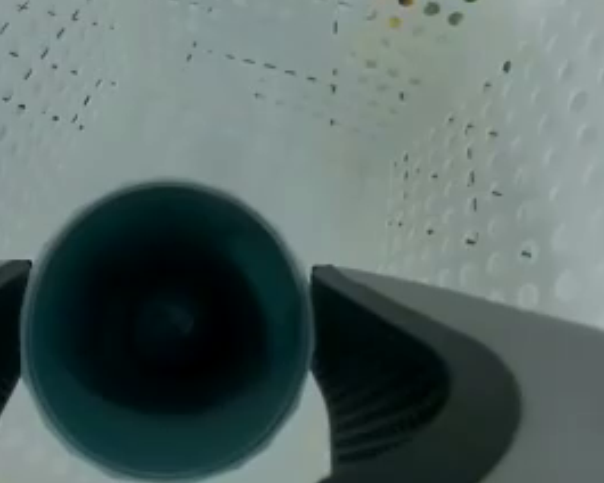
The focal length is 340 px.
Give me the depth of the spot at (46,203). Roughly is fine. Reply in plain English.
Seen from the camera, the spot at (46,203) lies at a depth of 194 mm.
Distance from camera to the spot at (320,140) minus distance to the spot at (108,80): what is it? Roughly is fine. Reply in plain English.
The front-to-back separation from the spot at (108,80) back to the spot at (320,140) is 66 mm.
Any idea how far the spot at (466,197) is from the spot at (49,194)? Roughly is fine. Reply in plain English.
The spot at (466,197) and the spot at (49,194) sit about 256 mm from each other.
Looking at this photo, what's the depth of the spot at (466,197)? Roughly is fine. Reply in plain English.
Relative to the camera, the spot at (466,197) sits at a depth of 188 mm.
